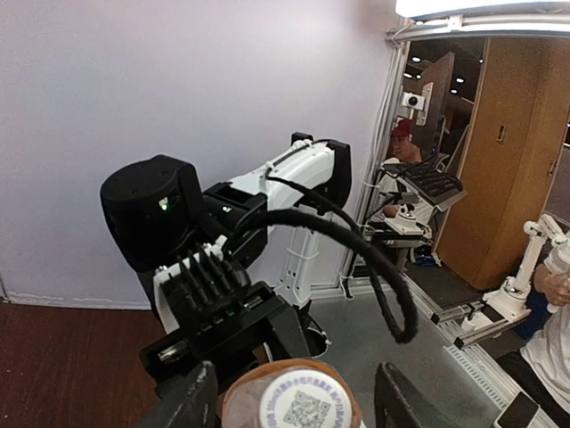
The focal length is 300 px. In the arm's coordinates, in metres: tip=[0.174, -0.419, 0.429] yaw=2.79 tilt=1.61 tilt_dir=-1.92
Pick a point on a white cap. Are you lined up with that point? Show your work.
White cap: pixel (297, 407)
Going straight down, the gripper lands at: (296, 378)
Gap right in the picture ≈ 0.000 m
Gap up in the picture ≈ -0.017 m
Picture right, in the arm's axes = (cos(yaw), sin(yaw)) = (cos(2.79), sin(2.79)) = (-0.939, 0.344)
Picture up, in the arm's axes = (-sin(yaw), cos(yaw)) = (-0.344, -0.939)
Move = gap right × picture right + gap up × picture up = 0.000 × (-0.939, 0.344) + (-0.017) × (-0.344, -0.939) = (0.006, 0.016) m
Target = tip + move = (0.174, -0.419) + (0.006, 0.016) = (0.180, -0.403) m
Distance to move = √(0.006² + 0.016²) = 0.017 m
Lined up (within 0.02 m)? 0.017 < 0.02, so yes
